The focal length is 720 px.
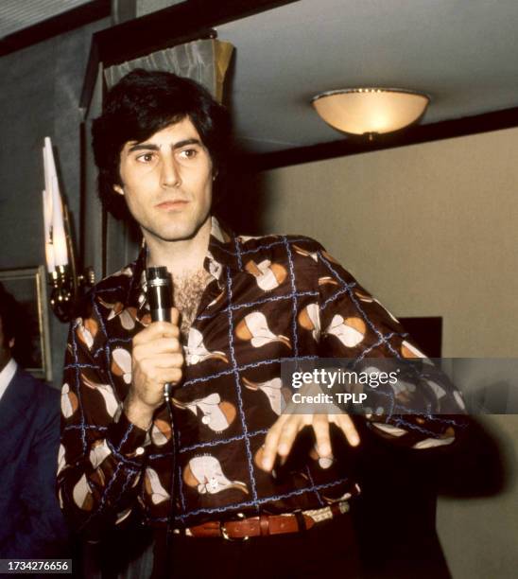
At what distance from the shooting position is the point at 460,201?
9.93ft

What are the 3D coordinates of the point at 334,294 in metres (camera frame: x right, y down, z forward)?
(0.14, 0.01, 1.30)

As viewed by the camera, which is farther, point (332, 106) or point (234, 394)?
point (332, 106)

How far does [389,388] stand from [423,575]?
236 cm

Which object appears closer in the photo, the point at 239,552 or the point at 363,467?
the point at 239,552

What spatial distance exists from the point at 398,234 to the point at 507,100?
74 cm

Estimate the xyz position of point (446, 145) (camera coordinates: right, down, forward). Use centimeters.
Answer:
(82, -63, 314)

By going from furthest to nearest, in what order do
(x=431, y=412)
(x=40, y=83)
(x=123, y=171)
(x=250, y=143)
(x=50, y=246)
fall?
(x=250, y=143)
(x=40, y=83)
(x=50, y=246)
(x=123, y=171)
(x=431, y=412)

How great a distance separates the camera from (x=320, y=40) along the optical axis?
82.8 inches

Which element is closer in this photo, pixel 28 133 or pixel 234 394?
pixel 234 394

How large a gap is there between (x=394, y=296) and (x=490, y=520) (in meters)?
1.03

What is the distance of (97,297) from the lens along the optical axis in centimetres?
142

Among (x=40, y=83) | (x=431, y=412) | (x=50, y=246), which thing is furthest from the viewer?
(x=40, y=83)

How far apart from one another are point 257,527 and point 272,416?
0.19 m

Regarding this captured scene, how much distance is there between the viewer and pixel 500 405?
9.39ft

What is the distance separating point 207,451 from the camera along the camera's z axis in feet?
4.10

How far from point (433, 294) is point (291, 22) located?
1.54 m

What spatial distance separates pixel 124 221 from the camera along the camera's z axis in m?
2.05

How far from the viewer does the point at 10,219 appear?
10.5ft

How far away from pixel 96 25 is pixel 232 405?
2078 millimetres

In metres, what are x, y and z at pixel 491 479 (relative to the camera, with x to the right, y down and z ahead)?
(0.96, 0.78, 2.96)

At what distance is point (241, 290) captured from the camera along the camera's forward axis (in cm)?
135

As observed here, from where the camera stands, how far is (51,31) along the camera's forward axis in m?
3.00
